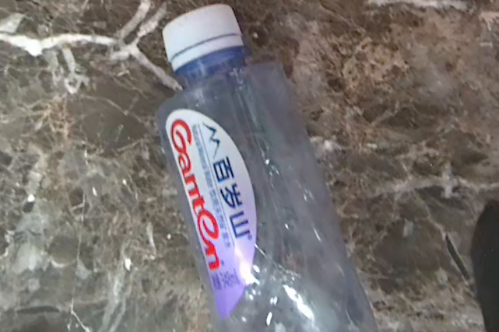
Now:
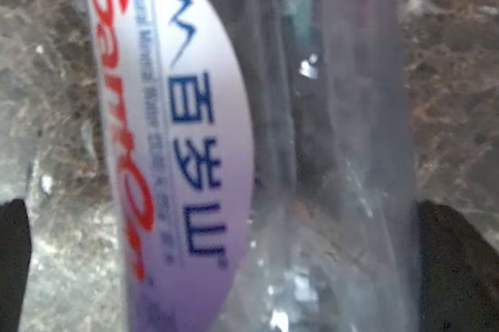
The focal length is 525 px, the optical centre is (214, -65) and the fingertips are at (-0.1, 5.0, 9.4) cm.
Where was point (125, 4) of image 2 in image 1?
[191, 140]
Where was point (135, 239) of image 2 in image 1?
[210, 246]
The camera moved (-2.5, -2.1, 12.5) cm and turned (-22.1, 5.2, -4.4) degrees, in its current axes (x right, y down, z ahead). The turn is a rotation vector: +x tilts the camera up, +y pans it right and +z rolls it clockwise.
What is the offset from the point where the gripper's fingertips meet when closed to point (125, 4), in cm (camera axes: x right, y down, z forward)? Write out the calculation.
In image 1: (191, 140)
Lens distortion: small, but non-square pixels can throw off triangulation
Depth by eye ≈ 7.6 cm
Right of the camera = (x - centre x) * depth / focal length = (125 - 214) * 7.6 / 525 = -1.3 cm
Down from the camera = (y - centre y) * depth / focal length = (4 - (-65)) * 7.6 / 525 = 1.0 cm
Offset = (right, down, depth) - fingertips = (-1.3, 1.0, 7.6) - (-0.1, 5.0, 9.4) = (-1.2, -4.0, -1.8) cm
Between the fingers? no
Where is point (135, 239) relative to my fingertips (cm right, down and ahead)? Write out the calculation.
In image 1: (210, 246)
Lens distortion: small, but non-square pixels can throw off triangulation
Depth by eye ≈ 7.7 cm
Right of the camera ≈ -1.2 cm
Down from the camera ≈ 4.2 cm
Offset = (right, down, depth) - fingertips = (-1.2, 4.2, 7.7) - (-0.1, 5.0, 9.4) = (-1.1, -0.8, -1.7) cm
Between the fingers? maybe
